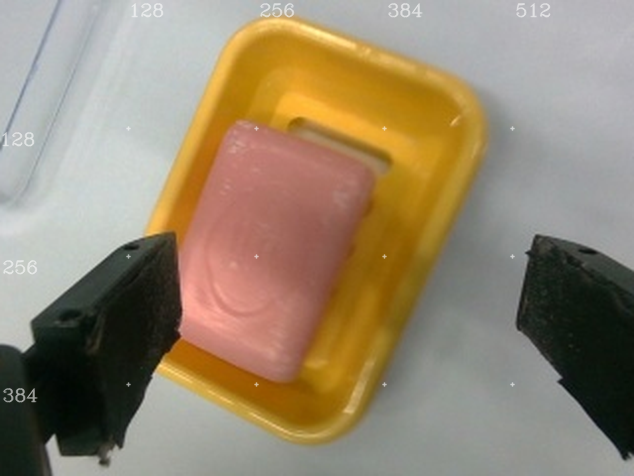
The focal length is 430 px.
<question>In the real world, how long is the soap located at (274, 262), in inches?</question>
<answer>3.0 in</answer>
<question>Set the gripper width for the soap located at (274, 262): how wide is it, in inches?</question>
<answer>1.9 in</answer>
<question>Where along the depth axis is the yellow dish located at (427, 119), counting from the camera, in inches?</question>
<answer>5.8 in</answer>
